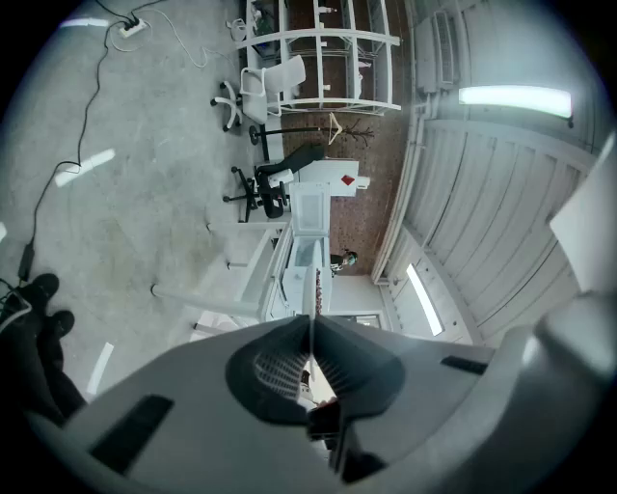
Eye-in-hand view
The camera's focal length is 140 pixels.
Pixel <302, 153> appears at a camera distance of 122 cm.
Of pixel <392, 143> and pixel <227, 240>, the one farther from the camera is pixel <392, 143>.
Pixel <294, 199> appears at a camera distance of 81 cm.
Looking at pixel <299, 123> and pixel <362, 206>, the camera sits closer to pixel <299, 123>.
